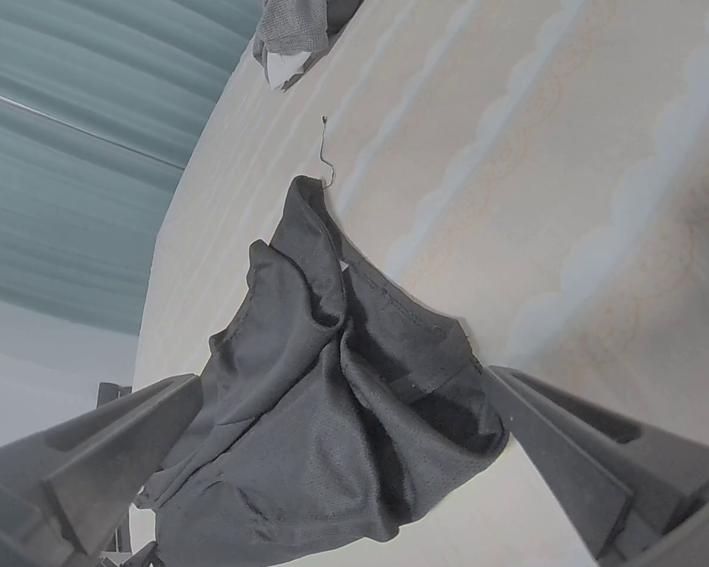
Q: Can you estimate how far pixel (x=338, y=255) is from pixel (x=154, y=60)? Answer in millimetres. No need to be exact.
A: 1609 millimeters
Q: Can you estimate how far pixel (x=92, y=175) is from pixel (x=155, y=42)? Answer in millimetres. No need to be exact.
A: 822 millimeters
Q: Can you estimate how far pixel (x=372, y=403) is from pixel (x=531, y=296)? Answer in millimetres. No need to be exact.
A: 79 millimeters
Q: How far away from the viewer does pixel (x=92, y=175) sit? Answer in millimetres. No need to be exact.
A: 1290 millimeters
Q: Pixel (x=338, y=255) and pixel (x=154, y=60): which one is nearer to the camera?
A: Pixel (x=338, y=255)
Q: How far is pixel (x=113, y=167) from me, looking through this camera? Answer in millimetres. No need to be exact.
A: 1312 millimeters
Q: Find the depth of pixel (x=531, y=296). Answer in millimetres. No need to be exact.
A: 108 millimeters
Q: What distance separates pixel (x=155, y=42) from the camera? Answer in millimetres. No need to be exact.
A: 972 millimeters
